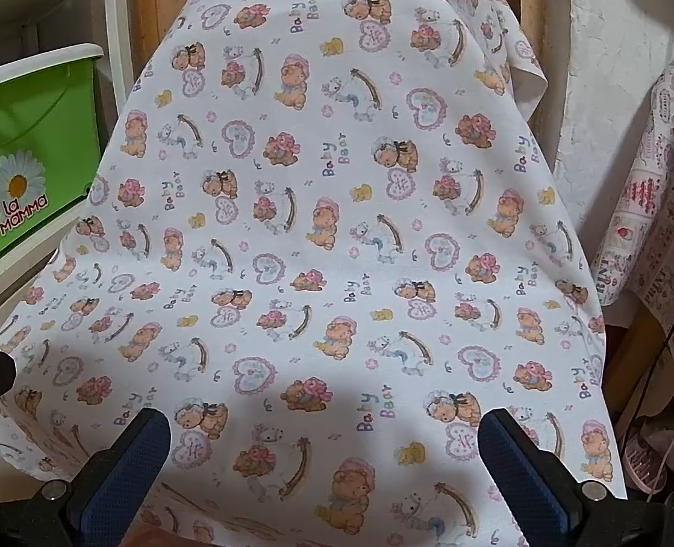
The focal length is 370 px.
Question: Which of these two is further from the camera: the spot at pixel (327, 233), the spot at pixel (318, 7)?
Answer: the spot at pixel (327, 233)

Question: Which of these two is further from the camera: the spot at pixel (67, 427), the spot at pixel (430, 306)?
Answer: the spot at pixel (430, 306)

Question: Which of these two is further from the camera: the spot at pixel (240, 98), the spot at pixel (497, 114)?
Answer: the spot at pixel (240, 98)

